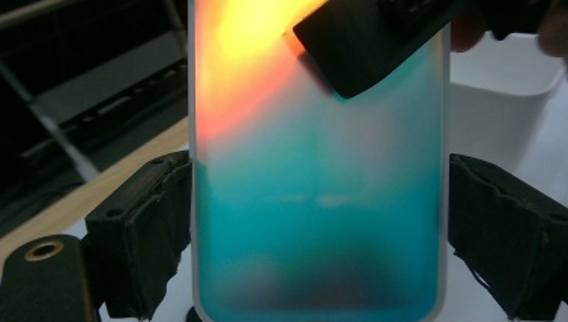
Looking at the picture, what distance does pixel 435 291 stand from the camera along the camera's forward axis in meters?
0.09

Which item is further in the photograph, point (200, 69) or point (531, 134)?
point (531, 134)

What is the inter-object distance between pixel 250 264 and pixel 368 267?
0.113 ft

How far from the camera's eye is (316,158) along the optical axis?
9.1 cm

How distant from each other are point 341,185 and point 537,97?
0.21 m

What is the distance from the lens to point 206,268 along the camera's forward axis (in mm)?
96

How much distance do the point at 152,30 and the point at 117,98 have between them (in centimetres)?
56.1

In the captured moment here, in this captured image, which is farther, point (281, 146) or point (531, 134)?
point (531, 134)

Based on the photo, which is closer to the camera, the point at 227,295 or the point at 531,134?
the point at 227,295

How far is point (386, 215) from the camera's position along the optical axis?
9.2cm

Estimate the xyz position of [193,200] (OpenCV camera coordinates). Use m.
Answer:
(-0.026, 0.012, 0.094)

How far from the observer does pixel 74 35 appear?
1.52 m

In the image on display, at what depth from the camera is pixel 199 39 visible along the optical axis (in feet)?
0.31

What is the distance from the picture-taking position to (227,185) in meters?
0.09

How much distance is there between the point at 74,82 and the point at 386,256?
1.70 metres

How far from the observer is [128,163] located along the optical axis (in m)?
0.47

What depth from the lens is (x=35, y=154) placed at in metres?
1.80

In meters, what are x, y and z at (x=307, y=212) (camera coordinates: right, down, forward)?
(0.007, 0.015, 0.094)

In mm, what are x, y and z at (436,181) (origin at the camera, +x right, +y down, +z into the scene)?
(41, 5, 88)

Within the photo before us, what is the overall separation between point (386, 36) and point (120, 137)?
6.318 feet
